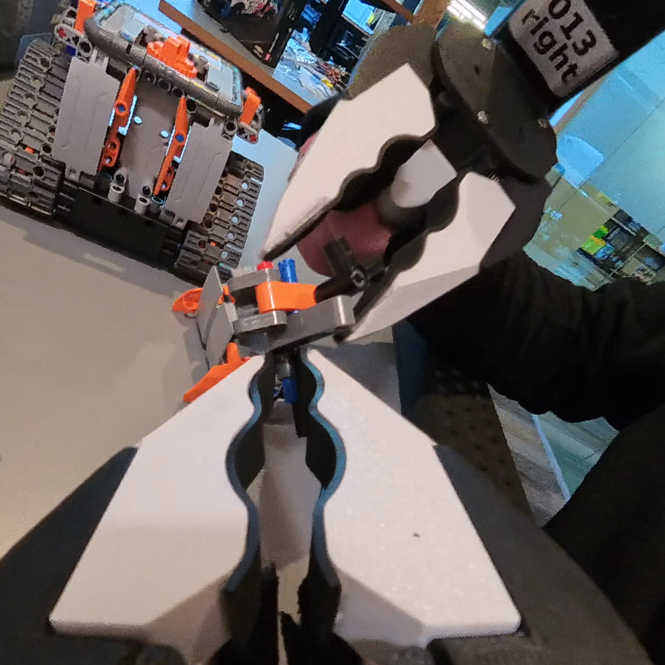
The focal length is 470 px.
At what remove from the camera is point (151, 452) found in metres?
0.087

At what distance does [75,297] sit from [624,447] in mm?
364

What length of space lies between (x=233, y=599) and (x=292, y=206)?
117 millimetres

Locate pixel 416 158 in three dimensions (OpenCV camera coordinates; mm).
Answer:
(34, -72, 224)

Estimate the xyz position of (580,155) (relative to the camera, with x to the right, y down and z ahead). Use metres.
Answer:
(1.854, -1.280, 4.078)

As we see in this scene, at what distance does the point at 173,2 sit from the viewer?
5.247 ft

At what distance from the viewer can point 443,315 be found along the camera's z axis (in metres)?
0.402

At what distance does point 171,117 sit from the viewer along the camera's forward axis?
28.8 cm

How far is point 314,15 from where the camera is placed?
433.4 centimetres

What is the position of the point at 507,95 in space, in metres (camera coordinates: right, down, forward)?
(0.071, -0.096, 0.225)

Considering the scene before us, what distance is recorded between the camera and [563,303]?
1.392ft

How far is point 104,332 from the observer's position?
10.10 inches

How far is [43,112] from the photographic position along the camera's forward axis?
0.283 m

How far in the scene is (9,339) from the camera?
21.8 cm

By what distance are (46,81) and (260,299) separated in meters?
0.250
